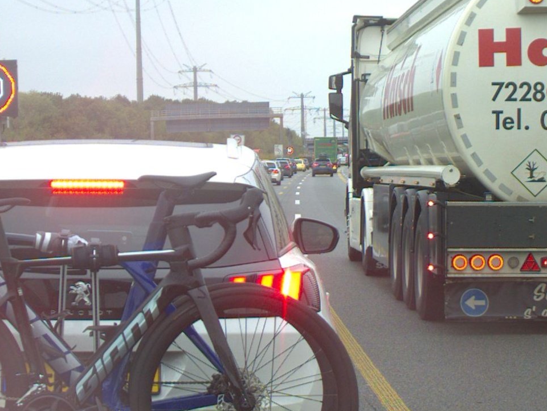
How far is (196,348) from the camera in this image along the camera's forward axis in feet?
19.1

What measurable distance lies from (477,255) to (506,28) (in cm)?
187

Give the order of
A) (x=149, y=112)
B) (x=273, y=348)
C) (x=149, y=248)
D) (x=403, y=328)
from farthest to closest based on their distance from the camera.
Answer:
(x=403, y=328), (x=273, y=348), (x=149, y=248), (x=149, y=112)

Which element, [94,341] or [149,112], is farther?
[94,341]

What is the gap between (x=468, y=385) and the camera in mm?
13334

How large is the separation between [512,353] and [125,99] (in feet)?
33.6

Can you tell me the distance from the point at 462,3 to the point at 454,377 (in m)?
7.30

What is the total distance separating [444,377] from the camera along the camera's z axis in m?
13.6

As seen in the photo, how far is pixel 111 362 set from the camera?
247 inches

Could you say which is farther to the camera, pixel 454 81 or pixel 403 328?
pixel 403 328

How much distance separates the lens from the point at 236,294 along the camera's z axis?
630cm

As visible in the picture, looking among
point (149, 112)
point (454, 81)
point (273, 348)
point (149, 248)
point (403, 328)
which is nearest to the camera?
point (149, 112)

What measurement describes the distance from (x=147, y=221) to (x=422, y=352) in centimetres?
931

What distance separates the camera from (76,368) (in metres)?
6.13

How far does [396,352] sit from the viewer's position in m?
15.4

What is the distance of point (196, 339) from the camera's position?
19.0ft

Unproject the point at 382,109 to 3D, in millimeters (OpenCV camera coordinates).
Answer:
(1463, -1280, 26328)

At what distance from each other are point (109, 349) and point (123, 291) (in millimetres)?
280

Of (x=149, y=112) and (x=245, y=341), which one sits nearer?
(x=149, y=112)

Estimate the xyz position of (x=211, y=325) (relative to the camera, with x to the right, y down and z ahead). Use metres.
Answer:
(-0.18, 0.35, 5.77)

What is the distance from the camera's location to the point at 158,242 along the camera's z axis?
590 centimetres

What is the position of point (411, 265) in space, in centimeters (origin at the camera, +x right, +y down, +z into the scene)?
(147, 64, 2087)

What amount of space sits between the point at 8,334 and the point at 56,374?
0.73 feet
